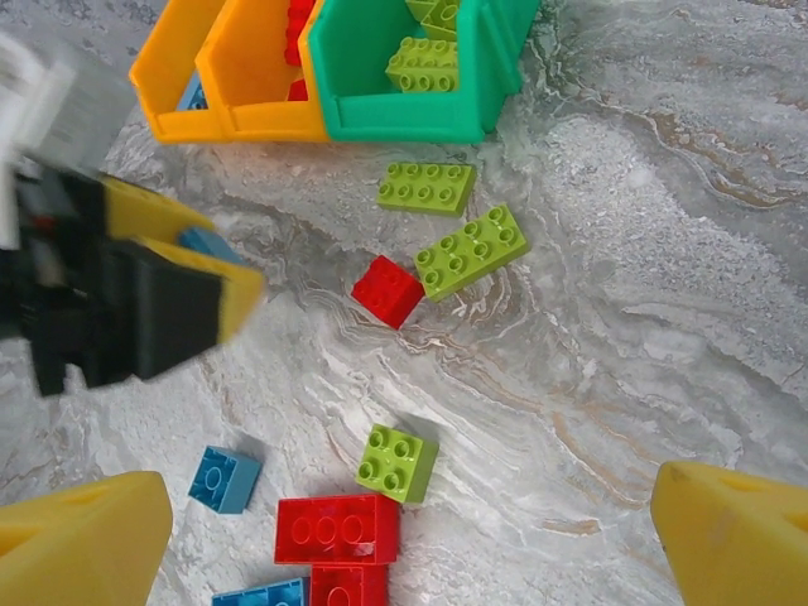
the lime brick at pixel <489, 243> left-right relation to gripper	Right.
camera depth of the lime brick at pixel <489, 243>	27.8 cm.
